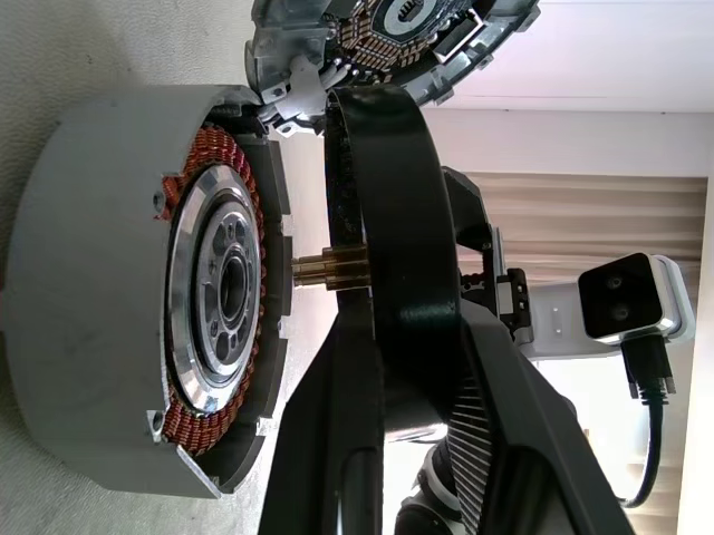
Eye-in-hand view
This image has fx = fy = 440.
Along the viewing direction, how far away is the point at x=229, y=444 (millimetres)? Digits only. 165
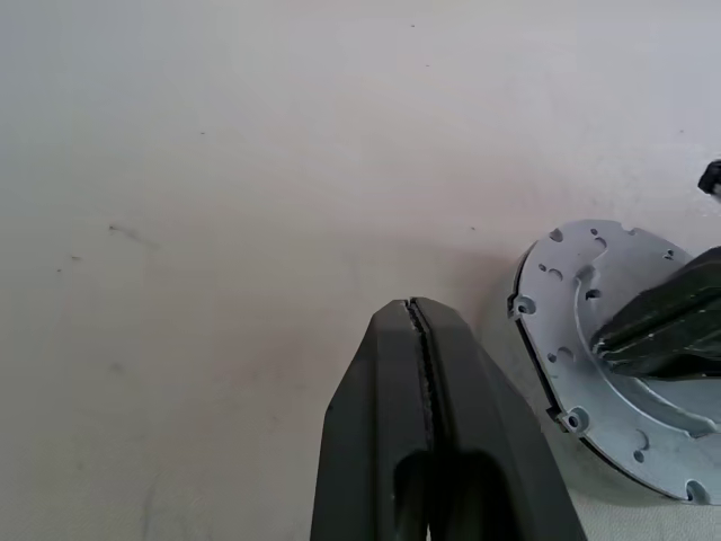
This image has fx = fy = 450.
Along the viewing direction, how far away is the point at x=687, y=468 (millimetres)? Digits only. 111
